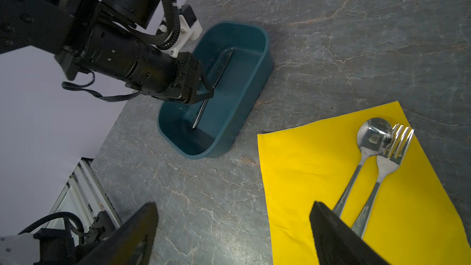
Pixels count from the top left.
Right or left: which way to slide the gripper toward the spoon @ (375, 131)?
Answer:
Right.
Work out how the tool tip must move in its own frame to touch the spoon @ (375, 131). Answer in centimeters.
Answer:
Right 18.0 centimetres / down 3.7 centimetres / forward 12.5 centimetres.
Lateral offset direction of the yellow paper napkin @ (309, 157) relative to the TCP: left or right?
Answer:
Right.
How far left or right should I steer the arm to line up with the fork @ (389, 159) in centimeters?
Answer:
Right 19.4 centimetres.
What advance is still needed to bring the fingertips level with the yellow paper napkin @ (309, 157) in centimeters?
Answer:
14.3 centimetres.
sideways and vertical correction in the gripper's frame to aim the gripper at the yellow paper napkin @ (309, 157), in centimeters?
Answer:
Right 11.5 centimetres / down 9.0 centimetres.
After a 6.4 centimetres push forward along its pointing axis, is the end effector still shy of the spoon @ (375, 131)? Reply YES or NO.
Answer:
YES.
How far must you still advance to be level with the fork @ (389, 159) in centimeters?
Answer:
10.7 centimetres.
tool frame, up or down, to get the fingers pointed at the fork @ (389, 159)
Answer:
Down.
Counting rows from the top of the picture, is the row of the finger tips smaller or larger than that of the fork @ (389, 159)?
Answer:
Larger.
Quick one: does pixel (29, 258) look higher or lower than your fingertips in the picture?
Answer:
Lower.
